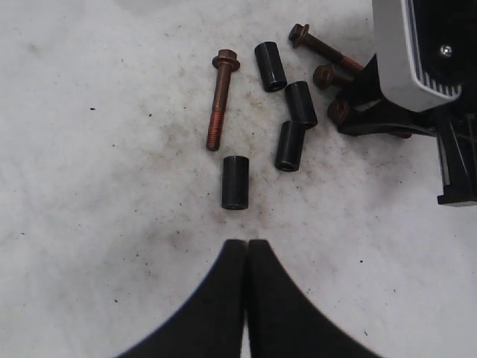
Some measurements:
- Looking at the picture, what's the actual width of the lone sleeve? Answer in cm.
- 1.8 centimetres.
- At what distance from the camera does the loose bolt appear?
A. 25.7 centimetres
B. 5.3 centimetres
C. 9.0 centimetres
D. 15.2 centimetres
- A
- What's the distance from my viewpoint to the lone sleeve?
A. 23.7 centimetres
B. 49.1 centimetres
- A
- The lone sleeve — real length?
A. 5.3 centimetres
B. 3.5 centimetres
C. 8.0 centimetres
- B
